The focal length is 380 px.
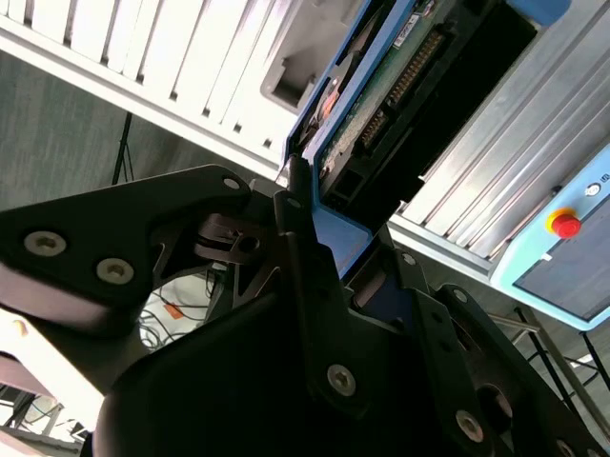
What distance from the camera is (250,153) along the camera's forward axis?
0.468m

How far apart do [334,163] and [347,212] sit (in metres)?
0.019

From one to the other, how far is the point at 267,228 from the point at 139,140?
133.6 cm

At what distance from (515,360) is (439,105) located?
7.7 cm

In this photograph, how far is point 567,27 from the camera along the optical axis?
0.384 metres

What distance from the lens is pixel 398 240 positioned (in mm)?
531

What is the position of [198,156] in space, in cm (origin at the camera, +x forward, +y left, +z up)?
(132.5, 36.9, 24.2)

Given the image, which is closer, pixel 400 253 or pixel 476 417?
pixel 476 417

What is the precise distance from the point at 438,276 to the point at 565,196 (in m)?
1.225

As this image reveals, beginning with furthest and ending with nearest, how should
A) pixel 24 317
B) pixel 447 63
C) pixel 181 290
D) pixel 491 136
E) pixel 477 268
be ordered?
pixel 181 290 > pixel 477 268 > pixel 491 136 > pixel 447 63 > pixel 24 317

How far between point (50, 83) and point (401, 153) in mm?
1442

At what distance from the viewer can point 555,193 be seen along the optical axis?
464mm

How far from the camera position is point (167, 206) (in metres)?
0.093

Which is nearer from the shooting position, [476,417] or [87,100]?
[476,417]

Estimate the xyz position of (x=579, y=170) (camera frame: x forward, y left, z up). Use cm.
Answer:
(44.4, -32.7, 6.5)

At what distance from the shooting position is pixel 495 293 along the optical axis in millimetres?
1608

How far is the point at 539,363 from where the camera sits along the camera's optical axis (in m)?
1.645

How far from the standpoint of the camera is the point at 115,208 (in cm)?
8.5

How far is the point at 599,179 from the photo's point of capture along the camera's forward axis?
435mm

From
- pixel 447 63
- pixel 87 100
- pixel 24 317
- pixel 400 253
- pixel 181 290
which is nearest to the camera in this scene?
pixel 24 317

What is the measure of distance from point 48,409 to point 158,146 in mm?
1573

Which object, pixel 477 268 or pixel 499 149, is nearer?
pixel 499 149

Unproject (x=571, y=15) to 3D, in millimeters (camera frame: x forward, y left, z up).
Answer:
(379, -271, 213)
